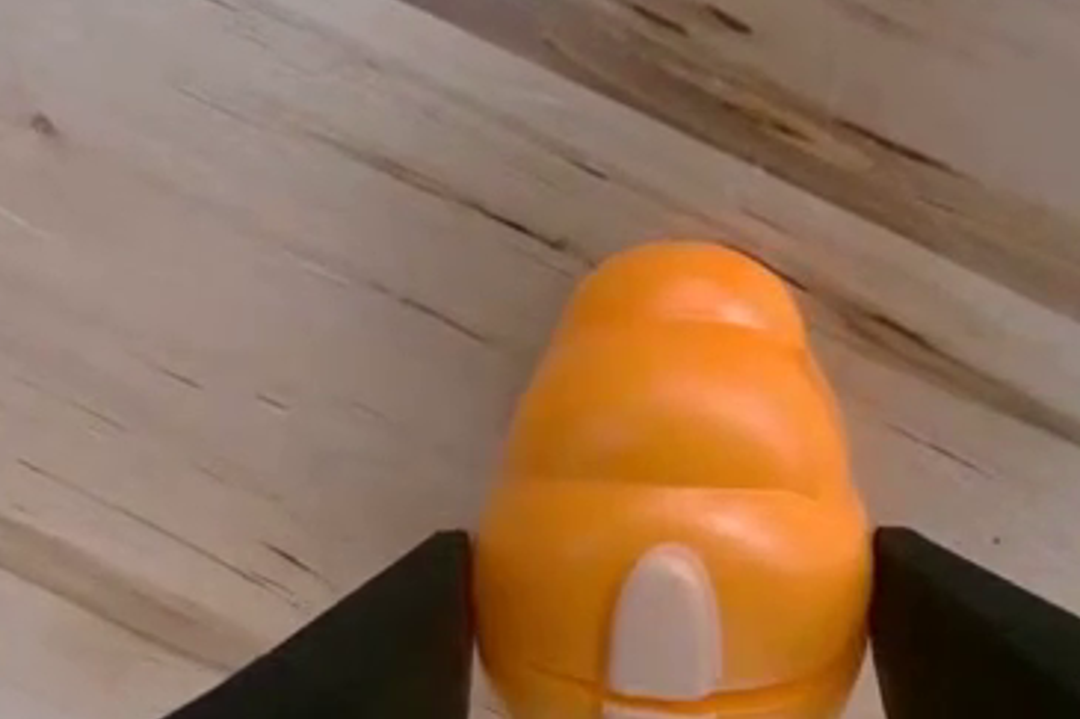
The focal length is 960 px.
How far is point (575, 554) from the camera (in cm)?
8.9
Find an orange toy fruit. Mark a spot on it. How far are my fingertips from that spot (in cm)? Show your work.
Where the fingertips would meet: at (685, 571), depth ≈ 10.9 cm
Orange toy fruit: at (676, 525), depth ≈ 8.7 cm
Forward = object depth - fingertip depth = 8.7 - 10.9 = -2.2 cm
Right of the fingertips ≈ -0.3 cm
Down from the fingertips ≈ -0.8 cm
Distance = √(forward² + right² + down²) = √((-2.2)² + (-0.3)² + (-0.8)²) = 2.4 cm
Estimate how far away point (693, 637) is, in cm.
8.7
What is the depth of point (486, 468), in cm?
12.1
